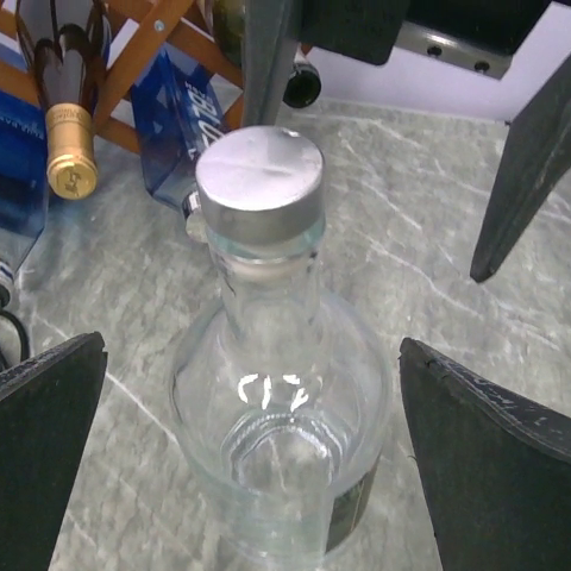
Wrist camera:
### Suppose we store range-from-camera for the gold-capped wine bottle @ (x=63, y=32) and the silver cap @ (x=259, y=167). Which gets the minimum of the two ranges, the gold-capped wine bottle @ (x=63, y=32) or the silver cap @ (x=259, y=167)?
the silver cap

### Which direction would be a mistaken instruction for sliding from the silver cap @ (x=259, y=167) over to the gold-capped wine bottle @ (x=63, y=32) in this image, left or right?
right

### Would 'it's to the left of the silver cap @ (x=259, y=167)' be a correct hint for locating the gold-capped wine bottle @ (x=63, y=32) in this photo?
yes

